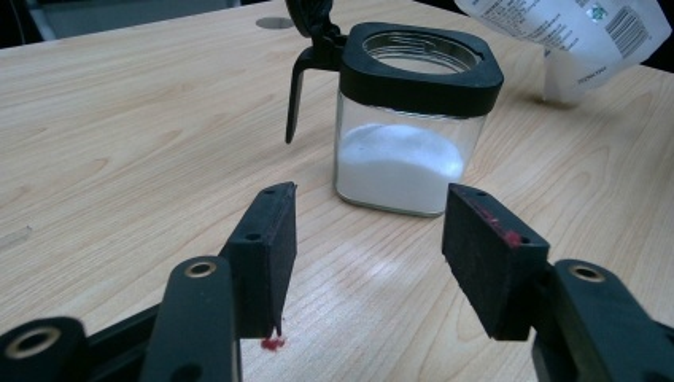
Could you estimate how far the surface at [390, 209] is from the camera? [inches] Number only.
7.7
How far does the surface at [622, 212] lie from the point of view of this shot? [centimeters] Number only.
21.0
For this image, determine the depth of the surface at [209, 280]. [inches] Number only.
2.5
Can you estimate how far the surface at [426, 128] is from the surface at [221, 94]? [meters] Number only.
0.198
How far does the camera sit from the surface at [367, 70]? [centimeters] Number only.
14.5
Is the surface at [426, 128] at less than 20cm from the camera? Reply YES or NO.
YES.
